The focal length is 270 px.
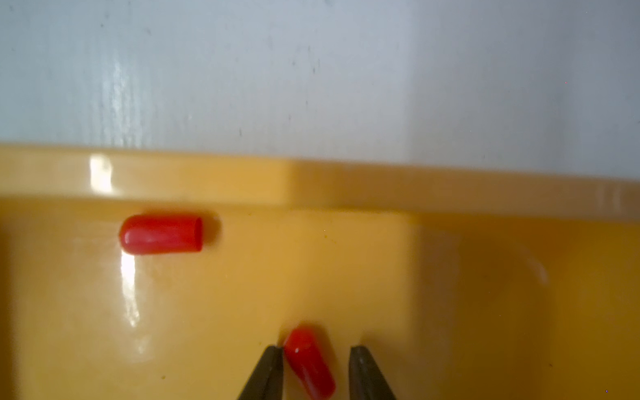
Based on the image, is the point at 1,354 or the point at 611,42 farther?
the point at 611,42

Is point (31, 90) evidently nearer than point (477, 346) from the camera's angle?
Yes

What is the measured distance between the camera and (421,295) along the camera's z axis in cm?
10.3

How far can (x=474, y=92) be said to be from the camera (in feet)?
0.336

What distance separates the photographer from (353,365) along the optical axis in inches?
3.42

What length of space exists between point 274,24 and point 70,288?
0.106 metres

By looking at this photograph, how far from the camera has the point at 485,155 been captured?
105 mm

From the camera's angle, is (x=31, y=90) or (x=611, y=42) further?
(x=611, y=42)

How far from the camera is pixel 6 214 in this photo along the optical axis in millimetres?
81

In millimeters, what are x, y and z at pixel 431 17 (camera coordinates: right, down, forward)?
(38, -59, 98)

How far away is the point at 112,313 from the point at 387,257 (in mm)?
97

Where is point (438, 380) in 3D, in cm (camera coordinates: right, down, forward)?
(4.6, 6.6, 10.7)

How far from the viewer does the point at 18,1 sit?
81mm

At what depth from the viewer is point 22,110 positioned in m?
0.083

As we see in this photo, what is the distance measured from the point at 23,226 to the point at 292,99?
9.4 centimetres

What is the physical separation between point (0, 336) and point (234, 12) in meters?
0.122

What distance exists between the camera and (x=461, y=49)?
10.0 cm

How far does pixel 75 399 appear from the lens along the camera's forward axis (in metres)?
0.089

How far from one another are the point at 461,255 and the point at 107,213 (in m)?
0.124

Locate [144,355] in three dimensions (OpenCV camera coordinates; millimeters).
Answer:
(-61, 50, 92)

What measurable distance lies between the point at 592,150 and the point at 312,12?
0.384 feet
